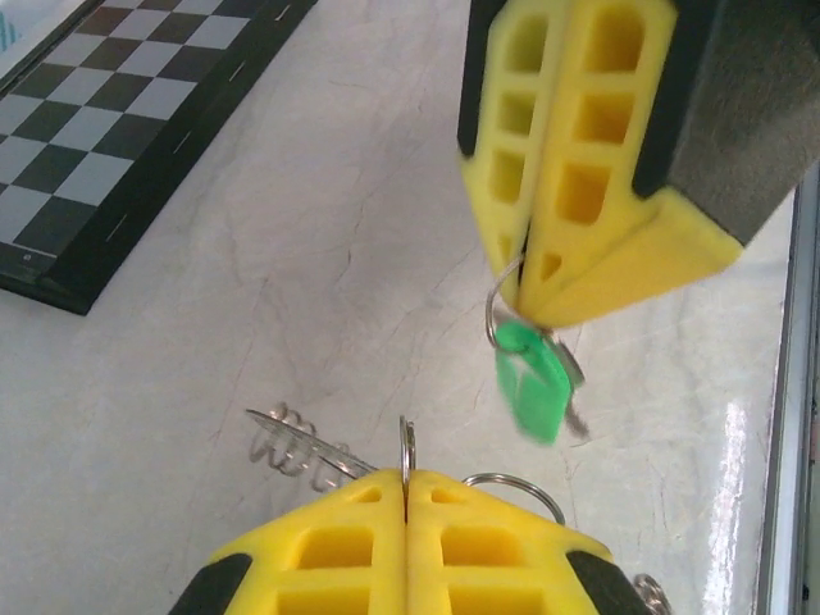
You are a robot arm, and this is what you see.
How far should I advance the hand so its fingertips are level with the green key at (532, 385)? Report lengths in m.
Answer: approx. 0.028m
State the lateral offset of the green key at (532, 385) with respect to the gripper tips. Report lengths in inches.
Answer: 1.1in right
